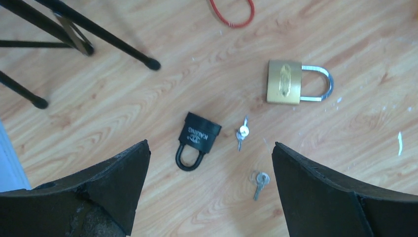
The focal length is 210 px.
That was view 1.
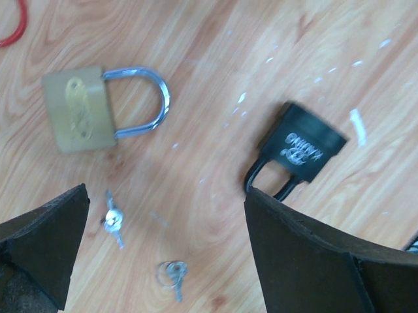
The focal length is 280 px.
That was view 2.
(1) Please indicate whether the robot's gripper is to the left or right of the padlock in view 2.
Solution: right
